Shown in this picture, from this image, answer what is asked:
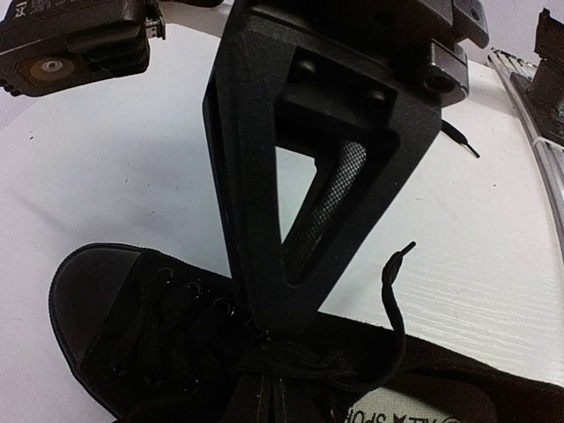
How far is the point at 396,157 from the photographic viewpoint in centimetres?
7.6

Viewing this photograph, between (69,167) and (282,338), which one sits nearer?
(282,338)

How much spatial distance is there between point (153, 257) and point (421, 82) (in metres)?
0.134

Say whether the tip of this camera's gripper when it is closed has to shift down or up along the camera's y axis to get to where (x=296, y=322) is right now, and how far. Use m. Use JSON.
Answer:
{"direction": "up", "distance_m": 0.019}

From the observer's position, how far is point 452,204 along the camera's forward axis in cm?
20.9

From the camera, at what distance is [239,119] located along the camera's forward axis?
2.52 inches

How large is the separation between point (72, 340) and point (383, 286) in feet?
0.555

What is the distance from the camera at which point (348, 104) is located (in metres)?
0.075

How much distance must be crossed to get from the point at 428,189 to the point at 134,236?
0.744 feet

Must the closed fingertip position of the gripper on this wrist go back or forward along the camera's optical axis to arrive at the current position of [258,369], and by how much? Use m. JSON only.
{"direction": "back", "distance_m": 0.017}

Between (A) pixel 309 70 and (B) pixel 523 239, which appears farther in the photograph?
(B) pixel 523 239

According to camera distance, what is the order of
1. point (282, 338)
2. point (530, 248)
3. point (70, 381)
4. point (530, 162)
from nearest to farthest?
point (282, 338), point (70, 381), point (530, 248), point (530, 162)

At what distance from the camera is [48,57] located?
66mm

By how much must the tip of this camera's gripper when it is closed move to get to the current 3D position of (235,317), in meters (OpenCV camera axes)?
(-0.016, -0.008, 0.018)

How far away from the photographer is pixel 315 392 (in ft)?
0.231

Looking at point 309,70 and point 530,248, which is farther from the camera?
point 530,248

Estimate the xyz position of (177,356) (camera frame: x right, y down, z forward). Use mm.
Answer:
(-38, 59, 103)

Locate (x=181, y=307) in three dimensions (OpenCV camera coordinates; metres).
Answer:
(-0.038, 0.042, 0.114)

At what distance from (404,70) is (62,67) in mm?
105

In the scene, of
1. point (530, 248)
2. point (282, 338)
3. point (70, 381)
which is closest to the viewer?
point (282, 338)

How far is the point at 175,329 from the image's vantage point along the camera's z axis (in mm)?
109

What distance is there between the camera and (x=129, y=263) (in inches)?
5.26

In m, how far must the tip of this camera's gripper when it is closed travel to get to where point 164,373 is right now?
0.048

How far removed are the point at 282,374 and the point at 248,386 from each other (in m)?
0.010

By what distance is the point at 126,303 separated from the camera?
0.119m

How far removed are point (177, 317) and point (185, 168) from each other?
0.153 meters

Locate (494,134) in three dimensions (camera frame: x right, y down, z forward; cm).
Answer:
(25.3, -8.2, 27.4)
